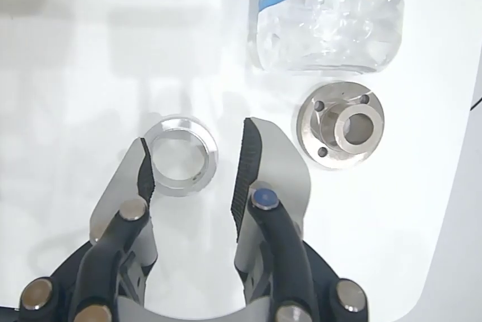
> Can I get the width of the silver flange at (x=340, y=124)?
5.2 centimeters
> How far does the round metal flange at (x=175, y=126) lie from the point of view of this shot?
16.5 centimeters
